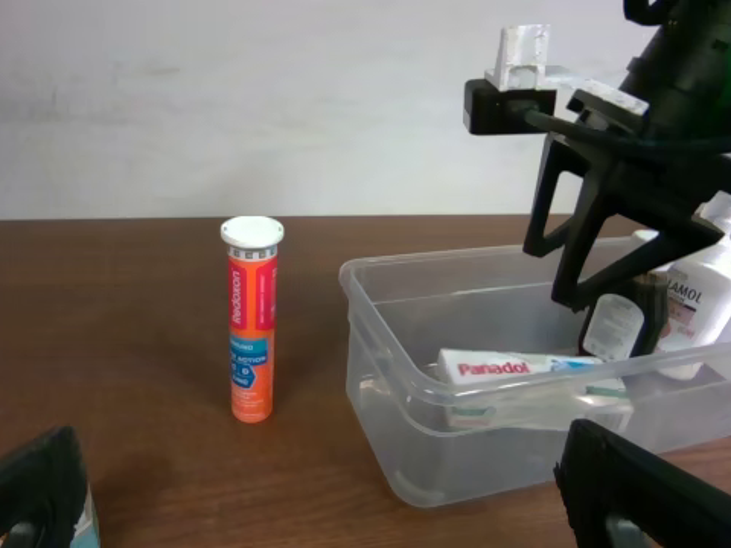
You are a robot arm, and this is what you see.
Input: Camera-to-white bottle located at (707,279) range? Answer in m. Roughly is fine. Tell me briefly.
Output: Estimated at 0.36 metres.
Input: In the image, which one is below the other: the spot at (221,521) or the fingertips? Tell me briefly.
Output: In the image, the spot at (221,521) is below the fingertips.
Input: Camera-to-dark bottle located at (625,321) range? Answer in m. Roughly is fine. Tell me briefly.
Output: Estimated at 0.36 metres.
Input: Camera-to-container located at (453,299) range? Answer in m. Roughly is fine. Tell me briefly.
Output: Estimated at 0.38 metres.
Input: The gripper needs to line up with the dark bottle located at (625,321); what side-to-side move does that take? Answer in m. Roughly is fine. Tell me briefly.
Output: Probably 0.22 metres to the right.
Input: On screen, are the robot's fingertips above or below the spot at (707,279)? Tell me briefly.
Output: The robot's fingertips appear below the spot at (707,279) in the photo.
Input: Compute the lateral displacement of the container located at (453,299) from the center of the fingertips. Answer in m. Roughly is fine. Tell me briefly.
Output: 0.10 metres to the right, roughly.
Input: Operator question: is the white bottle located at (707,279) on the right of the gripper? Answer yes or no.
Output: Yes
